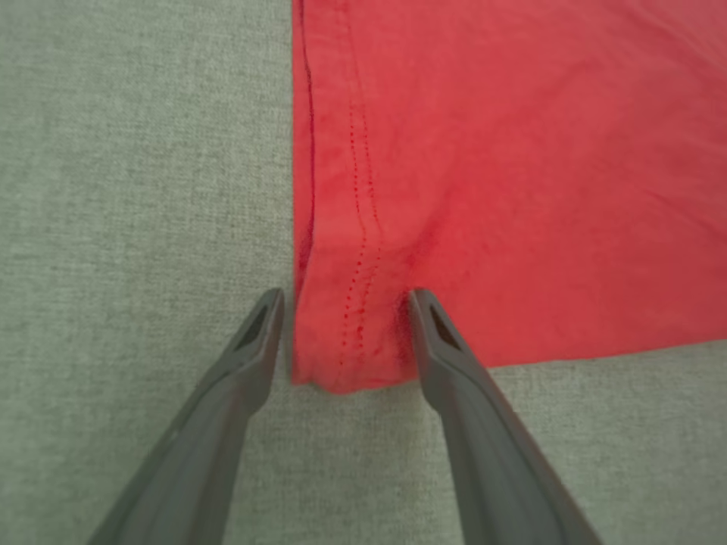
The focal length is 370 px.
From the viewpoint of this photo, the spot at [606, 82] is 6.3 inches away.
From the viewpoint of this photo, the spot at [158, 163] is 3.8 inches away.
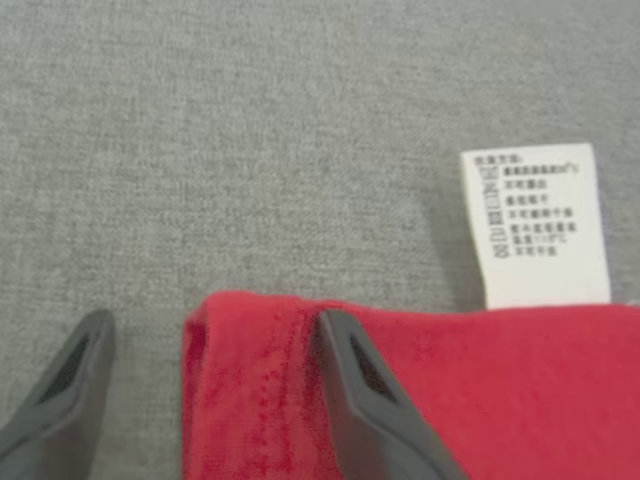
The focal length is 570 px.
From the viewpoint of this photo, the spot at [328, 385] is 3.6 inches away.
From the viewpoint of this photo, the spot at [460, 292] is 4.3 inches away.
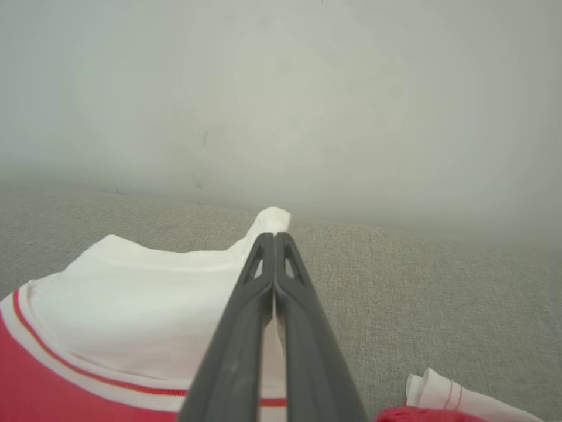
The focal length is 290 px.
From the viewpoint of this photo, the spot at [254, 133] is 15.2 inches away.
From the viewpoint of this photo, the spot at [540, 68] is 10.6 inches away.
